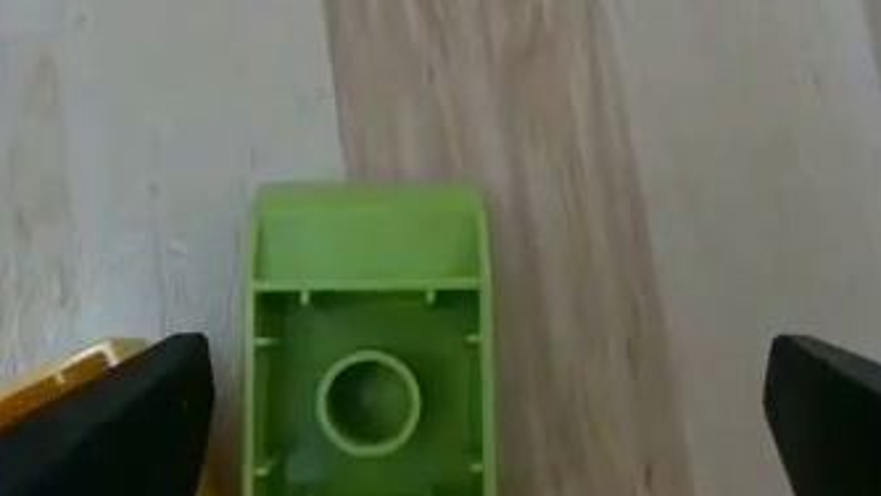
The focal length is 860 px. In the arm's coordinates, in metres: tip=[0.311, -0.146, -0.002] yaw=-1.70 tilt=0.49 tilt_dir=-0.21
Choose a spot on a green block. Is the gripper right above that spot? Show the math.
Green block: at (365, 439)
Spot straight below the gripper: (501, 377)
Gap right in the picture ≈ -0.018 m
Gap up in the picture ≈ -0.007 m
Picture right, in the arm's axes = (cos(yaw), sin(yaw)) = (cos(-1.70), sin(-1.70)) = (-0.129, -0.992)
Picture up, in the arm's axes = (-sin(yaw), cos(yaw)) = (0.992, -0.129)
Move = gap right × picture right + gap up × picture up = -0.018 × (-0.129, -0.992) + (-0.007) × (0.992, -0.129) = (-0.005, 0.019) m
New position = tip + move = (0.311, -0.146) + (-0.005, 0.019) = (0.306, -0.127) m
Length of the move = √((-0.005)² + 0.019²) = 0.01965 m
Lined up (within 0.02 m)? 0.01965 < 0.02, so yes
